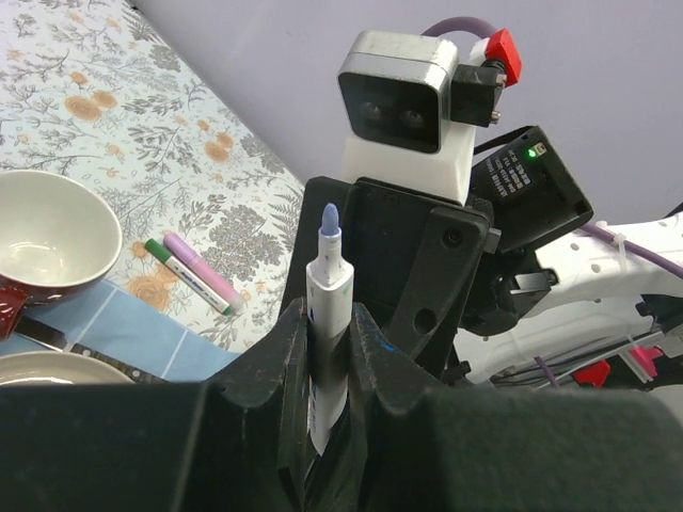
Ignoring sideways offset, the green-ended pen at <181, 272> is ahead of the fingertips along the approach axis by 0.21 m.
The gap from the gripper tips to the pink pen at <204, 269> is around 0.37 m.
For the fingers to line up with the green-ended pen at <181, 272>, the hand should shift 0.17 m to the left.
In the photo, the white bowl at <43, 241> is found to the left of the gripper.
The forward distance from the fingertips along the approach axis to the white bowl at <43, 241> is 0.17 m.
The white pen at <332, 278> has a depth from the camera of 0.11 m.
